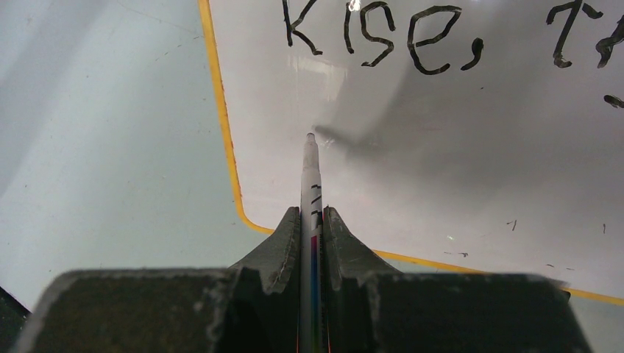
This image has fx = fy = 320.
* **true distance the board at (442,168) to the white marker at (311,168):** 0.08 metres
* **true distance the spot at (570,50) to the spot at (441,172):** 0.08 metres
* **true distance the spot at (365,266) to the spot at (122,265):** 0.29 metres
